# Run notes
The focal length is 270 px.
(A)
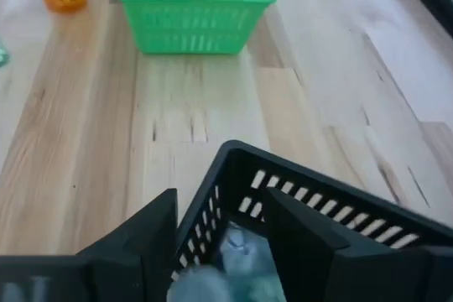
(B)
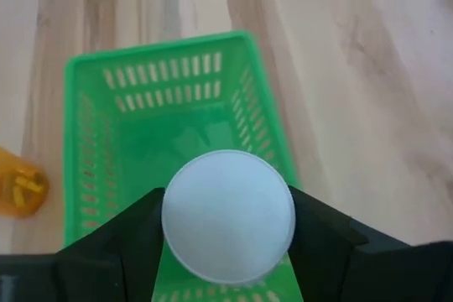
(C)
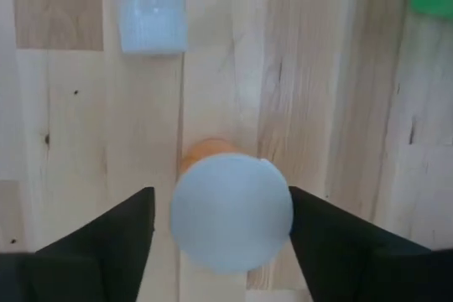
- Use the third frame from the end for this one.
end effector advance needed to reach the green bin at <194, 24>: 5.1 in
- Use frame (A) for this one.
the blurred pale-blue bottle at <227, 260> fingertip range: 2.3 in
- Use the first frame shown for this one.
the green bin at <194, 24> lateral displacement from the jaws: 0.4 in to the left
